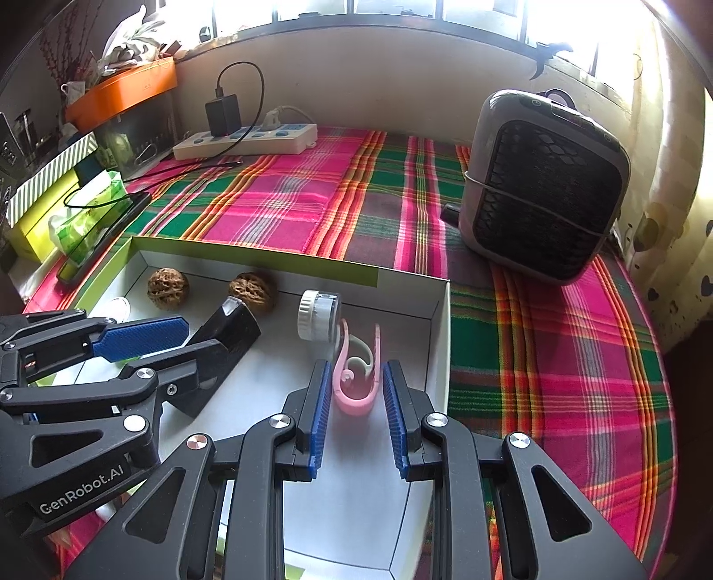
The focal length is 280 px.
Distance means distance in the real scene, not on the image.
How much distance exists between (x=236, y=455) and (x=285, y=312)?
0.104 m

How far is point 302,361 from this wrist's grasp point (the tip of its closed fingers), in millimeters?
33

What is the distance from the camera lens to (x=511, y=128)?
12.1 centimetres

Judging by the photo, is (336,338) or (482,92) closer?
(336,338)

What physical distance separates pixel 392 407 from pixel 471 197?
15.2 centimetres

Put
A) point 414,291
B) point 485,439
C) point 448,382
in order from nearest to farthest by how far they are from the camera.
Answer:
1. point 485,439
2. point 448,382
3. point 414,291

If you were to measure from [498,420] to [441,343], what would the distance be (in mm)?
58

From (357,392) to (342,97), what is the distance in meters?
0.455

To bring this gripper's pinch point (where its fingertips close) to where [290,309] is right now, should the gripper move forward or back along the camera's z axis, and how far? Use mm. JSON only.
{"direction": "forward", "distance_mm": 35}

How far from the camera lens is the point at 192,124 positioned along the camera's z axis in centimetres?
42.4

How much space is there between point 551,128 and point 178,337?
247 millimetres

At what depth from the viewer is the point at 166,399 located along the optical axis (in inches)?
3.26

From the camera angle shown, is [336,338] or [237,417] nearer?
[237,417]

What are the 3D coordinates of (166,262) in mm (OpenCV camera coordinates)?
(-149, -29, 179)

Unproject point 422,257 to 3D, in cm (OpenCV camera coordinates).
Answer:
(5.0, -3.1, 19.8)

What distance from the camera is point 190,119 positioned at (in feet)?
1.362

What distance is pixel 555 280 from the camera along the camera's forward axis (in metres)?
0.169

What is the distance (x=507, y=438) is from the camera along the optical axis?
0.212 ft

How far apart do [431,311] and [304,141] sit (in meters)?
0.306

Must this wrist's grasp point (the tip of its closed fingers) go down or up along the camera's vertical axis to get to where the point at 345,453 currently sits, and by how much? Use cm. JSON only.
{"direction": "down", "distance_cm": 3.6}

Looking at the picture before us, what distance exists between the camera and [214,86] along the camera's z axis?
363 millimetres

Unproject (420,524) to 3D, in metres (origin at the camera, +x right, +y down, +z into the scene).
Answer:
(0.023, 0.078, 0.070)

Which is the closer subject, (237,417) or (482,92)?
(237,417)

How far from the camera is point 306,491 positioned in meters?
0.102

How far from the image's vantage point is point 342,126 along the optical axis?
0.409 meters

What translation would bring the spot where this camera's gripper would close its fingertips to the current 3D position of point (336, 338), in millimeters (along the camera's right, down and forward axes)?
(-11, -15, 20)

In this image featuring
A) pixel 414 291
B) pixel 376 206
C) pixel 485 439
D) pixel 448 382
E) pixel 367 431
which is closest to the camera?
pixel 485 439
